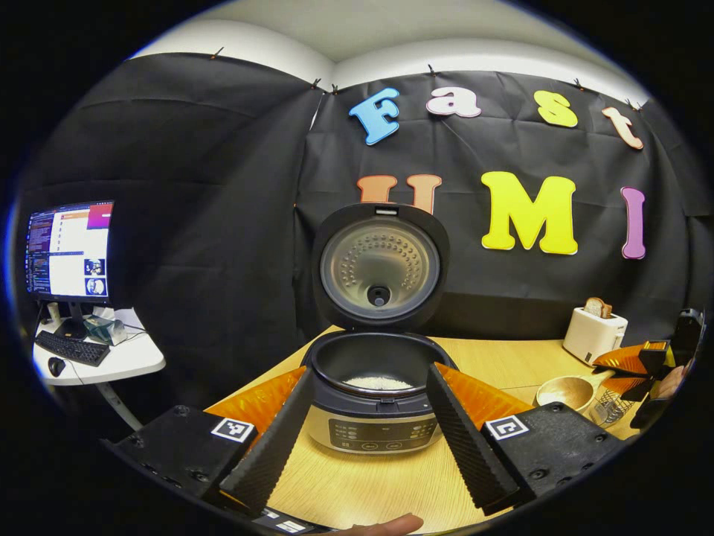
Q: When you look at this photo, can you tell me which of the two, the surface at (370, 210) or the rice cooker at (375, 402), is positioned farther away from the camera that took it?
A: It's the surface at (370, 210).
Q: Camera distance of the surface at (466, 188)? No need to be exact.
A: Approximately 69 cm.
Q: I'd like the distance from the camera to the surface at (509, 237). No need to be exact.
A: It's 63 cm away.
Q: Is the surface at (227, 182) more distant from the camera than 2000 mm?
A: No.
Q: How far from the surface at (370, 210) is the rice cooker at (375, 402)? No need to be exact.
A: Estimated: 28 cm.
